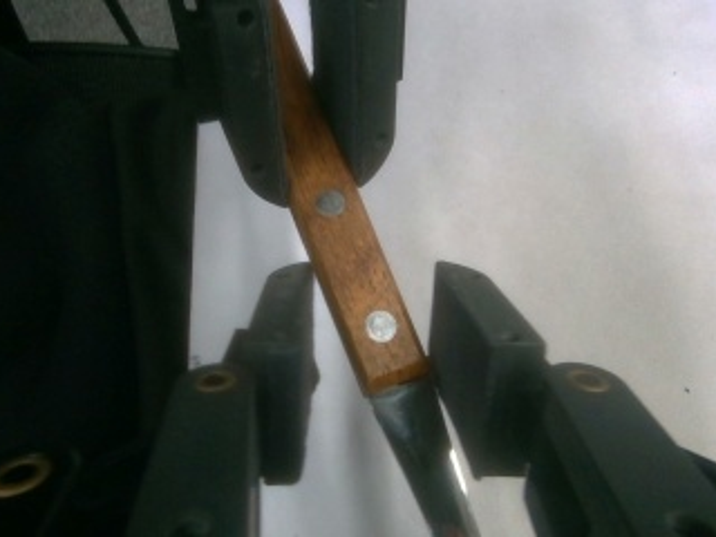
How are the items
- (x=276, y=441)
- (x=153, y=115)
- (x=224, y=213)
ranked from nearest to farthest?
(x=276, y=441)
(x=224, y=213)
(x=153, y=115)

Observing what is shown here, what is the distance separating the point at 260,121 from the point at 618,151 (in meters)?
0.14

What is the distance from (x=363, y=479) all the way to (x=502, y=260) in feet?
0.25

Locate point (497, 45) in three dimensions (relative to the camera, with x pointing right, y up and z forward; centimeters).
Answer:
(5.1, 8.2, 18.1)

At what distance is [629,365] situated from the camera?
0.15 metres

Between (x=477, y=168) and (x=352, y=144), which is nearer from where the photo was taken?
(x=352, y=144)

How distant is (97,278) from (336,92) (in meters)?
0.12

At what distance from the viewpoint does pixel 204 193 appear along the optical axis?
0.15 metres

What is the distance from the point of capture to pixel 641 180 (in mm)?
170

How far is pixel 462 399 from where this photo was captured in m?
0.08

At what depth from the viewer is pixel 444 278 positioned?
0.283ft

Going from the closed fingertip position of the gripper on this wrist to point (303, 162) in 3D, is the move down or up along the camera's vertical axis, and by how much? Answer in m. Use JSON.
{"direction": "up", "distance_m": 0.028}

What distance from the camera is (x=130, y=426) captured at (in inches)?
6.40

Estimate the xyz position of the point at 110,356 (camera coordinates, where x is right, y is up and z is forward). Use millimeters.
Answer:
(-87, -31, 166)

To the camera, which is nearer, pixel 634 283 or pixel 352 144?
pixel 352 144

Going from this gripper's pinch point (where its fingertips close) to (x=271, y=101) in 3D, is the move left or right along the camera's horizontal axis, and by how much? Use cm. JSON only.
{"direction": "left", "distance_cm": 1.8}

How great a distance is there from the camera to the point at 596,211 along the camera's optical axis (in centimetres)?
16.4

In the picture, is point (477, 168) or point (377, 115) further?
point (477, 168)

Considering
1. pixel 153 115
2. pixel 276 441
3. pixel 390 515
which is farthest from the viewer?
pixel 153 115

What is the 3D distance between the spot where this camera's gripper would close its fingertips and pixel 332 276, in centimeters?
2.3

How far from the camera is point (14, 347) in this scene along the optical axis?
151mm

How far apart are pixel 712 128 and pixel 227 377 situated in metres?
0.20

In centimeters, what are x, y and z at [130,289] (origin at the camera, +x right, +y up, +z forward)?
(-8.4, -0.8, 17.6)

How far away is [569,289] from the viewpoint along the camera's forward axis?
15.5 centimetres

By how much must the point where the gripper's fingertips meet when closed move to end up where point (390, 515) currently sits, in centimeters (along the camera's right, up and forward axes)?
(0.6, -5.9, 1.6)

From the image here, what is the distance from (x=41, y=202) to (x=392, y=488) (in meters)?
0.16

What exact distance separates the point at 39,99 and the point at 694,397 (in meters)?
0.26
